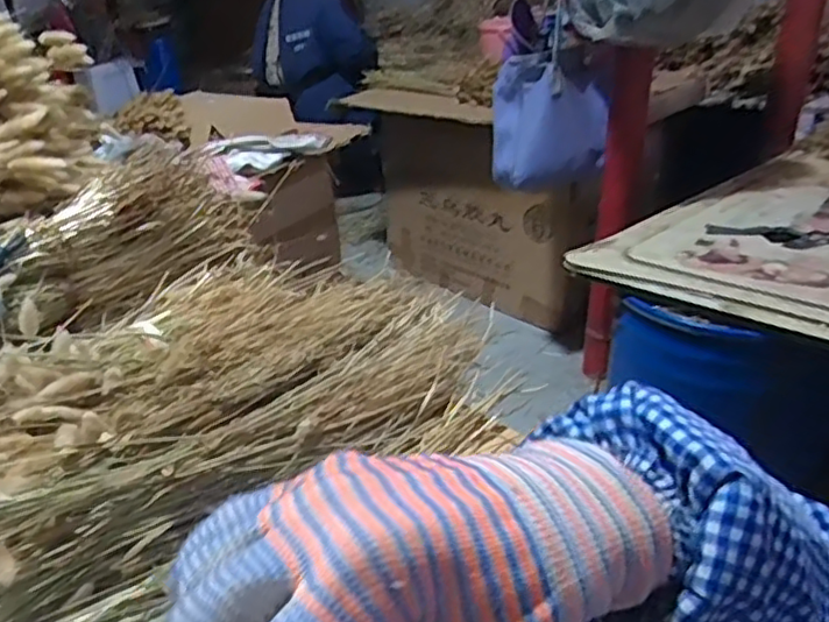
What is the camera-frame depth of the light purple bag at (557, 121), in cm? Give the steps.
Edges: (545, 52), (545, 189)
Actual size across the view ~ 29.5 cm
Size in pixels = 189 - 52 = 137 px
Focal length ~ 710 px
Depth = focal length * actual size / size in pixels = 710 * 29.5 / 137 = 152.9 cm
